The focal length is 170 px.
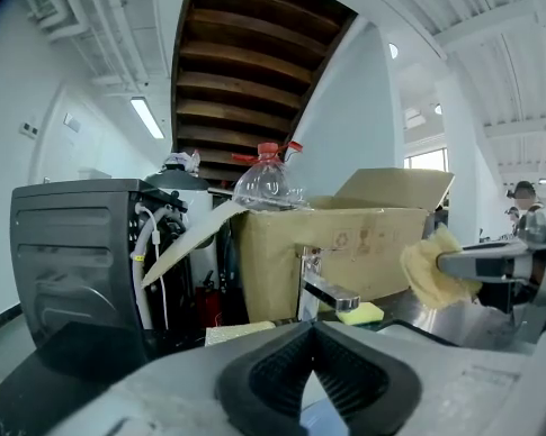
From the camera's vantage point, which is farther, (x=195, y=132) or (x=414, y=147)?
(x=414, y=147)

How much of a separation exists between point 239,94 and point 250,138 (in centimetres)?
51.8

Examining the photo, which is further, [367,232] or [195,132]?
[195,132]

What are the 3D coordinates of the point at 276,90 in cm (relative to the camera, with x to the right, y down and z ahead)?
(-1.1, -124.4, 147.5)

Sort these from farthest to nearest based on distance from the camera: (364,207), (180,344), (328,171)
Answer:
(328,171) > (364,207) > (180,344)

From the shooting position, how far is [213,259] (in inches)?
47.57

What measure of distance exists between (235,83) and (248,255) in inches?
67.19

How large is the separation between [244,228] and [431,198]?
621 millimetres

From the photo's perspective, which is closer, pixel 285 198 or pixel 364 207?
pixel 285 198

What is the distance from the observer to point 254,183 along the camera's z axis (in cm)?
48.0

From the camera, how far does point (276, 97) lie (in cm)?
148.3

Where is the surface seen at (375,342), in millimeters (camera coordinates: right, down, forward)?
(49, 63, 62)

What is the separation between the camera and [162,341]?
0.761ft

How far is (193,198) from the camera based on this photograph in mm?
1119

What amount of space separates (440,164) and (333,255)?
16.029 feet

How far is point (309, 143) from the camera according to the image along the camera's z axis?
1.669 metres

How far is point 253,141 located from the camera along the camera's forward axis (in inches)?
74.93

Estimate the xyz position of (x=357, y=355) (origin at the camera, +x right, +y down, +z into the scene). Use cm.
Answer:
(3.4, 6.0, 5.4)

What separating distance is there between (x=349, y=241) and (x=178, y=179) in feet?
3.726

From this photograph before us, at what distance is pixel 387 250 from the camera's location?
375 mm

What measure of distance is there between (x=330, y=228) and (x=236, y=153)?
6.787 ft

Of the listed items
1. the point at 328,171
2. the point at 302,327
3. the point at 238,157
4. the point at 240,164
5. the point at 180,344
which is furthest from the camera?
the point at 240,164

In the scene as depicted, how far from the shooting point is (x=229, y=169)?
226.2cm
